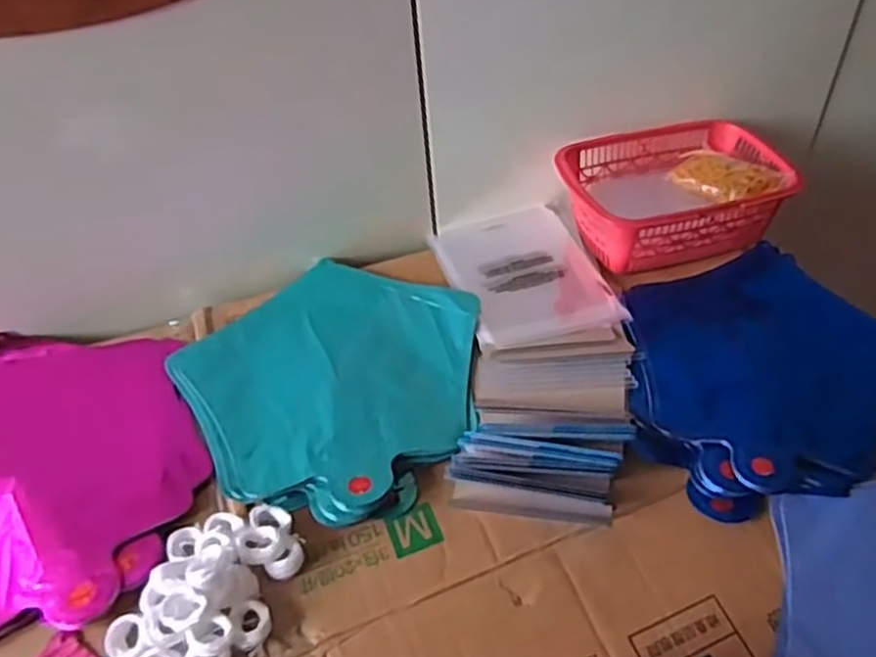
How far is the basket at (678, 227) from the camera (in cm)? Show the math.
Edge pixels: (571, 215), (797, 170)
Actual size ~ 22.5 cm
Apparent size = sqrt((797 - 571)**2 + (215 - 170)**2) = 230 px
Focal length ~ 740 px
Distance from the camera = focal length * actual size / apparent size = 740 * 22.5 / 230 = 72.4 cm
